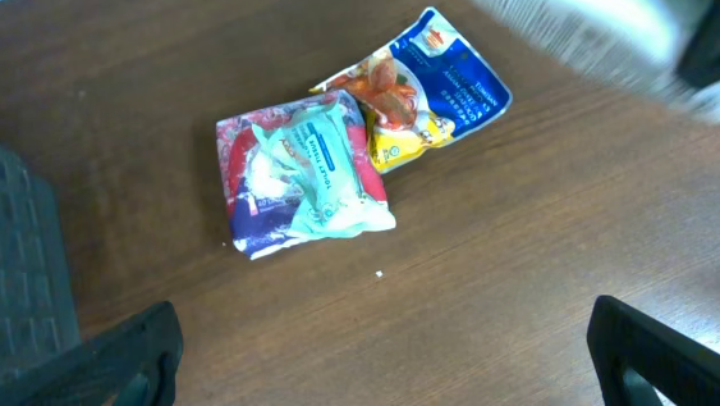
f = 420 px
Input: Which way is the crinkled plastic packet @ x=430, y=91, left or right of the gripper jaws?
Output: Right
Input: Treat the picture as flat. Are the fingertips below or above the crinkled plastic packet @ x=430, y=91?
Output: Below
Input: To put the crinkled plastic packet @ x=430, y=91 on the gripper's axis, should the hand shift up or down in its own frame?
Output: Down
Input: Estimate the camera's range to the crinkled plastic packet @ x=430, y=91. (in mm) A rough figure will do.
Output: 415 millimetres
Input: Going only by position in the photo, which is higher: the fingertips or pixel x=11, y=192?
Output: Pixel x=11, y=192
